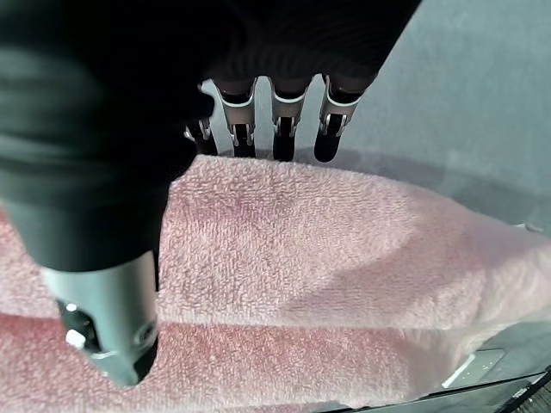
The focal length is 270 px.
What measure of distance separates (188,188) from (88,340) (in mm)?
81

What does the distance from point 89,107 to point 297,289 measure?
14.1cm

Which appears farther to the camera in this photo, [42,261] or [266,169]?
[266,169]

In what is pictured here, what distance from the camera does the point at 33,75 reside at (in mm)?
43

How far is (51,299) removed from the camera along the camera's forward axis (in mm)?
134

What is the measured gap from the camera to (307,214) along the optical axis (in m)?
0.165

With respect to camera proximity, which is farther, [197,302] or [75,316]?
[197,302]

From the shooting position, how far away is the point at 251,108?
5.38 inches

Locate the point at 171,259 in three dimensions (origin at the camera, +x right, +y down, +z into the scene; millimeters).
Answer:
(-46, 21, 139)

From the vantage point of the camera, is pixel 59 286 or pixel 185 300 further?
pixel 185 300

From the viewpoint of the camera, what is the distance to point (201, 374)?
6.19 inches

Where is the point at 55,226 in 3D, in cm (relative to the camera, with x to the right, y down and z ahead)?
(-4.6, 0.2, 6.1)

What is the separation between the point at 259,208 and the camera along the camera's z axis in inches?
5.86

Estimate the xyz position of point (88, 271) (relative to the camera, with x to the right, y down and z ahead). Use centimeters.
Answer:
(-4.2, 1.3, 6.6)

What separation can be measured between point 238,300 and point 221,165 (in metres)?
0.073

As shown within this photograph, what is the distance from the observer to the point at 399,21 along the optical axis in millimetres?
67

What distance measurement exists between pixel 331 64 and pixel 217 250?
0.100m

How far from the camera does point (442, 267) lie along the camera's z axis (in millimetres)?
185

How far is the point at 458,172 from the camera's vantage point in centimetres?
25.7

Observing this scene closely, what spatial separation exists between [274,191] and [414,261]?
10.6 centimetres

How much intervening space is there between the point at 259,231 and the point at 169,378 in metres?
0.096
